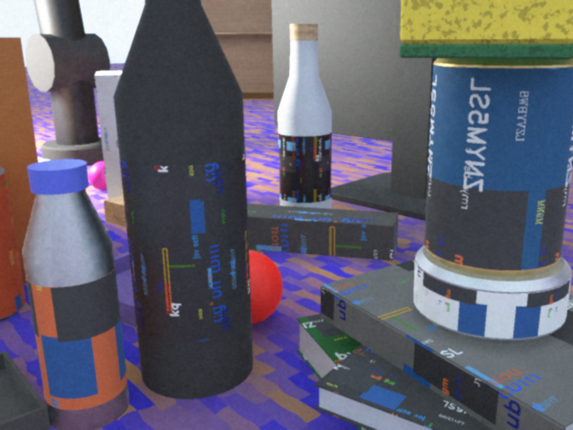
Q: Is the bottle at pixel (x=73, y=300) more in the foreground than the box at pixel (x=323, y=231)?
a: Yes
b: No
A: a
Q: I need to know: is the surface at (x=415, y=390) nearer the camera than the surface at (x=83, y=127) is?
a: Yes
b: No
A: a
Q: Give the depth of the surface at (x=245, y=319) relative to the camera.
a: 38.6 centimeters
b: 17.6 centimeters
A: a
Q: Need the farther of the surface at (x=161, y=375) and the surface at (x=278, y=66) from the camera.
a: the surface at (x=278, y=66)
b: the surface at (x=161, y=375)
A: a
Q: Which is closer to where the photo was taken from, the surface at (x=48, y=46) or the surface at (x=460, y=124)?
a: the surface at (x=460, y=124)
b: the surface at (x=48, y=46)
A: a
